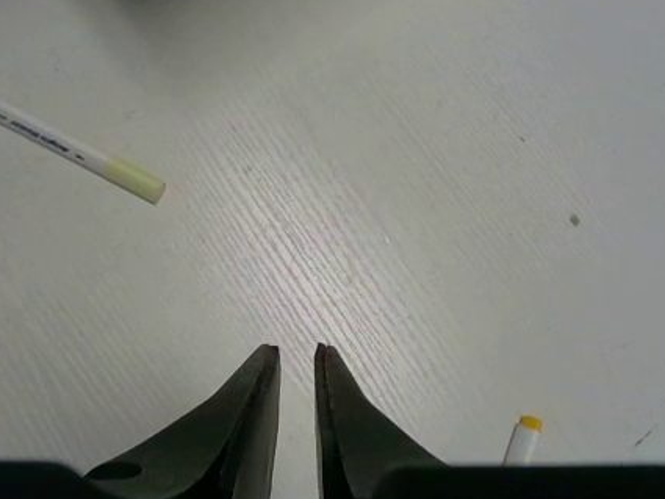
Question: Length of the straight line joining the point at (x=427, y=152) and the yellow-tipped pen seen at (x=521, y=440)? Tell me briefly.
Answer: Approximately 16.6 centimeters.

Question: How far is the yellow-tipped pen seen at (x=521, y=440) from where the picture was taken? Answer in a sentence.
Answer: The camera is 32.1 centimeters from the yellow-tipped pen seen at (x=521, y=440).

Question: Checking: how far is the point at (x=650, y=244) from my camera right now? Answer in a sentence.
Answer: That's 35.9 centimeters.

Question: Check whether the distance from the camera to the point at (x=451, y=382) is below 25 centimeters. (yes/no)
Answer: no

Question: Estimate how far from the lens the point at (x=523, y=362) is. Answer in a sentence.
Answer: The depth is 33.3 centimeters.

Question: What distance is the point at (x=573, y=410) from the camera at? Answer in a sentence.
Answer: It's about 33.1 centimeters away.

